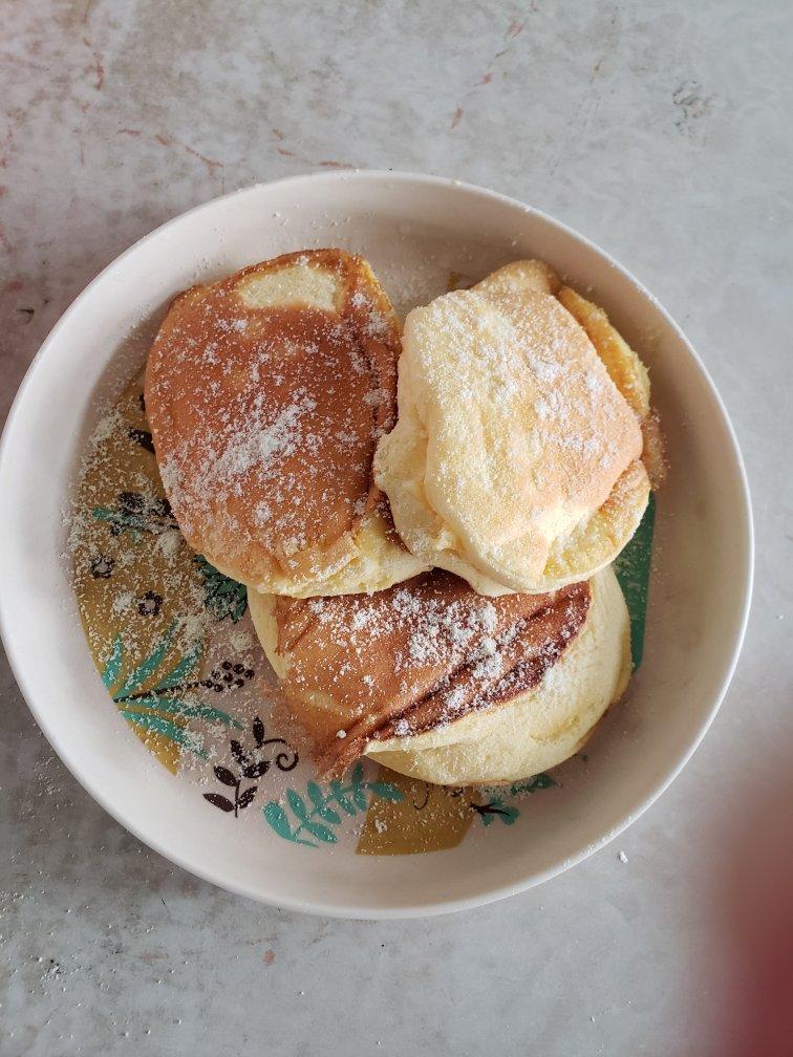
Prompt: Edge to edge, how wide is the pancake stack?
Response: About 15.9cm.

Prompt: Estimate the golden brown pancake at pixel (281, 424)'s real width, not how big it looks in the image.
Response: About 9.2cm.

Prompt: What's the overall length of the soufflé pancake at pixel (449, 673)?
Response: About 9.7cm.

